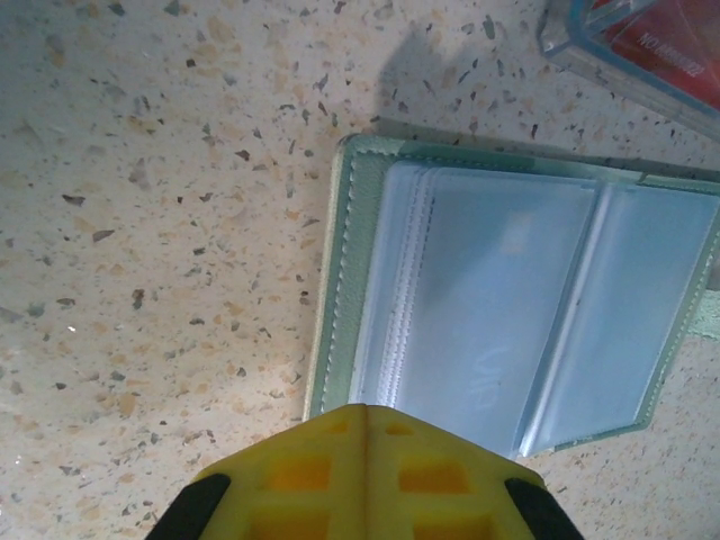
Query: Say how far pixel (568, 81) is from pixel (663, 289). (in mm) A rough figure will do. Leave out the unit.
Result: 86
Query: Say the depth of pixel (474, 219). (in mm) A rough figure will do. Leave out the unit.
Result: 103
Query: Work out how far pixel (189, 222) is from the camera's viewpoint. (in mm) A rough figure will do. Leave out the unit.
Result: 87
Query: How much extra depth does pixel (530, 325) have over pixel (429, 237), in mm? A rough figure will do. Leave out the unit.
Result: 27
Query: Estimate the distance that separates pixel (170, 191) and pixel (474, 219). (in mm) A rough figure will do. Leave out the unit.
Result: 66
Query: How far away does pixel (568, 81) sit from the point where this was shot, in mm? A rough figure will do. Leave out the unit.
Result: 115
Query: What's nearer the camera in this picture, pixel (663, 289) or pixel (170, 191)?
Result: pixel (170, 191)
